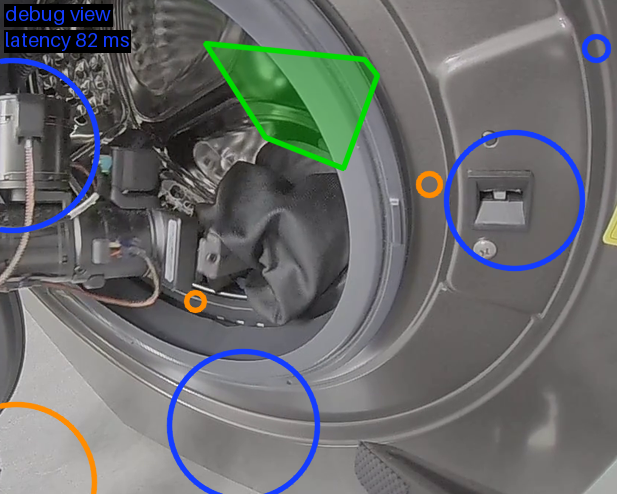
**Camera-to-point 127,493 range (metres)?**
About 0.500m

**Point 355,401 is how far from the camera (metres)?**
About 0.250m

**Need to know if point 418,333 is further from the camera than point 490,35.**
Yes

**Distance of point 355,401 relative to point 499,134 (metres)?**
About 0.187m

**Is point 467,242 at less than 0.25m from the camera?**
Yes

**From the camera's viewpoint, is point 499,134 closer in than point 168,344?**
Yes

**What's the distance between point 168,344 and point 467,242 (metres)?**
About 0.257m

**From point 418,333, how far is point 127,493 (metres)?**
About 0.572m

